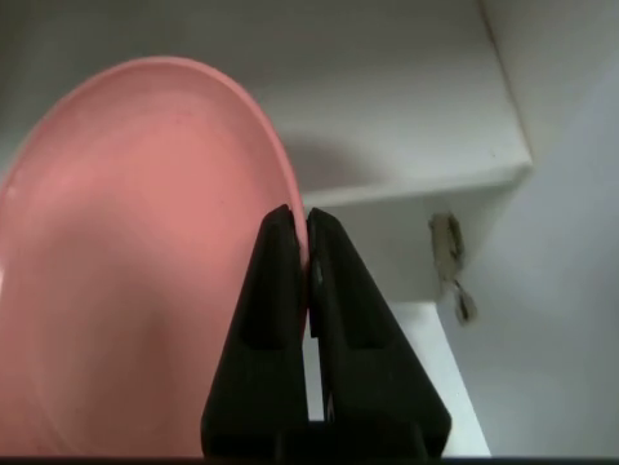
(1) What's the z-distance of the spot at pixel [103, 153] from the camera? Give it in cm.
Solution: 17.3 cm from the camera.
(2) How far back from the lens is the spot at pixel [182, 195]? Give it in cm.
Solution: 15.8 cm from the camera.
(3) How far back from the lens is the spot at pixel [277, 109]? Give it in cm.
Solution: Approximately 25.0 cm.
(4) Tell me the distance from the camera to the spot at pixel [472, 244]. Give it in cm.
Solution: The camera is 34.6 cm from the spot at pixel [472, 244].
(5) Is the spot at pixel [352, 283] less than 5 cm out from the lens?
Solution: no
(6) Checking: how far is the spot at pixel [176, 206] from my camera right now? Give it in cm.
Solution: I'd estimate 15.9 cm.
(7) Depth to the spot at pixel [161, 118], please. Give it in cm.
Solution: Estimated at 16.0 cm.
